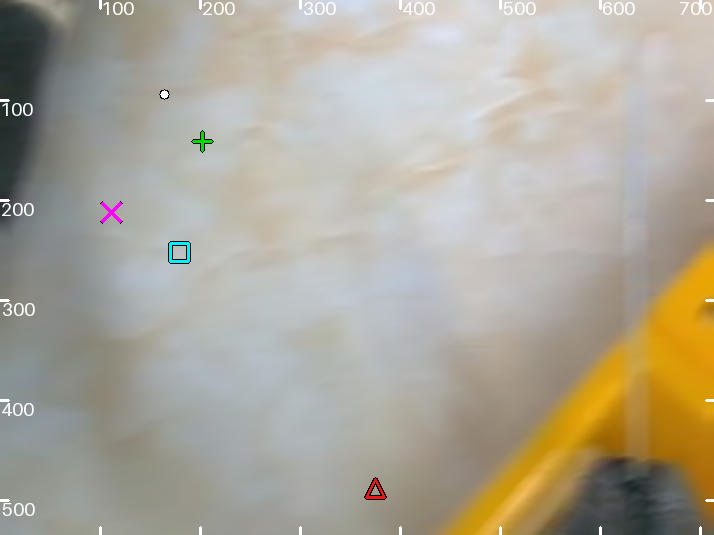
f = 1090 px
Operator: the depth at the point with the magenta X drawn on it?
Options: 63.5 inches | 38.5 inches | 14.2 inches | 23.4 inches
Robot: 14.2 inches
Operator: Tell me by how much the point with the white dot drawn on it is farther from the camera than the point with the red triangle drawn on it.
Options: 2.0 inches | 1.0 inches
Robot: 2.0 inches
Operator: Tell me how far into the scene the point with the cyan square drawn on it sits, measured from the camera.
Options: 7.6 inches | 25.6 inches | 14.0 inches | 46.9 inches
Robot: 14.0 inches
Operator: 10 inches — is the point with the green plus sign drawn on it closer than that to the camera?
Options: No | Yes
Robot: No
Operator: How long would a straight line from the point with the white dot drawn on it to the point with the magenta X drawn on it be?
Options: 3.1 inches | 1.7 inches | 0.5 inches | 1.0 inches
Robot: 1.7 inches
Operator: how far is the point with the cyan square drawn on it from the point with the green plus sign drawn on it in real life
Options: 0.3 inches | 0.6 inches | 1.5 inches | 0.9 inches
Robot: 1.5 inches
